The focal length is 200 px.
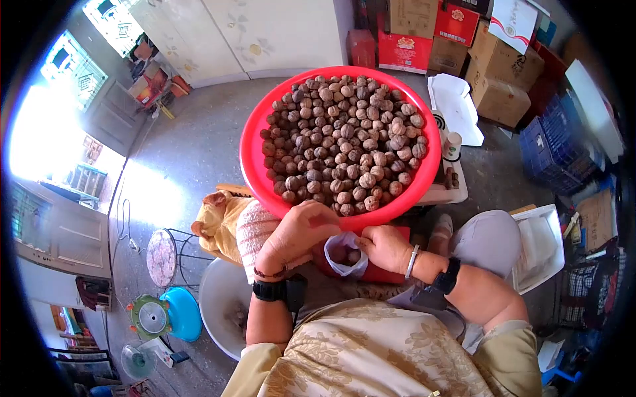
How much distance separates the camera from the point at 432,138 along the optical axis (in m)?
0.445

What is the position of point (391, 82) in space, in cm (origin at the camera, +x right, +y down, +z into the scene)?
(21.3, -37.6, 53.3)

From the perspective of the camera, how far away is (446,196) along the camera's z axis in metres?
0.568

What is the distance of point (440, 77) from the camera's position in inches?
38.35

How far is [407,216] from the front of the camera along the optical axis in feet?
2.820

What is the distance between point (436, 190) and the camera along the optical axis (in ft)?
1.894

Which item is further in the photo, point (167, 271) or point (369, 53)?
point (369, 53)

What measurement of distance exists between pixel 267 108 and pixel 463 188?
0.670 metres

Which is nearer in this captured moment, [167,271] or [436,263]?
[436,263]

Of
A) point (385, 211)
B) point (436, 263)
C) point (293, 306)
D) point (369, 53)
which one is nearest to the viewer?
point (436, 263)

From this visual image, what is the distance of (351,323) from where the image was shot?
0.279m

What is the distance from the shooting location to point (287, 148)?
570 mm

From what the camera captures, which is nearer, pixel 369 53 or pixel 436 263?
pixel 436 263

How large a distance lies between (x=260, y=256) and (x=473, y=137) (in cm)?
119.2

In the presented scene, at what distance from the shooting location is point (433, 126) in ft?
1.486

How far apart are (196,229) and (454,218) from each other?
109.0 centimetres

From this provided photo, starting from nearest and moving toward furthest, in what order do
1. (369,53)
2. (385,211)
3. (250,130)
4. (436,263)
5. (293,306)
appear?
1. (436,263)
2. (293,306)
3. (385,211)
4. (250,130)
5. (369,53)

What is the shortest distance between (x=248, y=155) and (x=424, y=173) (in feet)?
1.447

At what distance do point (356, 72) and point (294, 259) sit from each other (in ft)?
1.914

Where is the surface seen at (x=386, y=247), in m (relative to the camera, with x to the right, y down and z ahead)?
(0.107, 0.076, 0.325)

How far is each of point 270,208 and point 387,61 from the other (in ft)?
3.939

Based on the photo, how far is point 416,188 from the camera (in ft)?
1.353

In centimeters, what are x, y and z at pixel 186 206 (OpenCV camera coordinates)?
(-87.9, 3.0, 110.7)
